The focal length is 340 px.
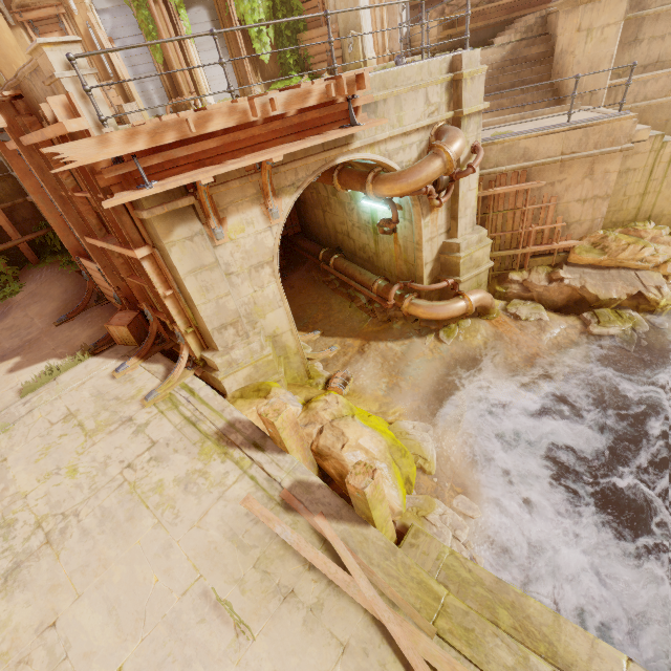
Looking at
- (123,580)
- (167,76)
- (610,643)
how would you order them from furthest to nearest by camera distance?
(167,76), (610,643), (123,580)

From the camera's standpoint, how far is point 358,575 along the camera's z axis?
4539mm

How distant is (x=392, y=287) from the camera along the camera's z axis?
32.1 feet

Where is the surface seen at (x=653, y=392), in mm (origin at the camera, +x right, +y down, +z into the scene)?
(7617, 1368, 8031)

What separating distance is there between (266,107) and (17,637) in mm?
7947

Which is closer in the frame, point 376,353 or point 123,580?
point 123,580

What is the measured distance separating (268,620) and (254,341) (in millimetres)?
4629

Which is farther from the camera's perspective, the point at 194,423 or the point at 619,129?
the point at 619,129

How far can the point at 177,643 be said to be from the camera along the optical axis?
4.18 metres

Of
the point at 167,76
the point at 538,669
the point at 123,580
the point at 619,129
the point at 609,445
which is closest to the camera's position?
the point at 538,669

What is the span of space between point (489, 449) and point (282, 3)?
58.1 ft

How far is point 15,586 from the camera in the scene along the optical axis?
185 inches

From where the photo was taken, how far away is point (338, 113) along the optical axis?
6.14 meters

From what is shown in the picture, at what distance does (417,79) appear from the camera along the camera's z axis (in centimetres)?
693

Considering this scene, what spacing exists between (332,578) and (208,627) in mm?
1668

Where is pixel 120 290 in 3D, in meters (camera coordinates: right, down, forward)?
(-5.12, -1.06, 7.97)

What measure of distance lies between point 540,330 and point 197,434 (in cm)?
916

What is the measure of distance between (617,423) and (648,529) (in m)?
2.34

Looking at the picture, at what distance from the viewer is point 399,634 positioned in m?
4.10

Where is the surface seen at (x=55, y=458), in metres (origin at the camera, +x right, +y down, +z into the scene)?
(-5.07, 2.23, 6.06)

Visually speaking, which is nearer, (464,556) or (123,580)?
(123,580)

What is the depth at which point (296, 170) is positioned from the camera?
21.1ft

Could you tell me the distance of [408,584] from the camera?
4.50m
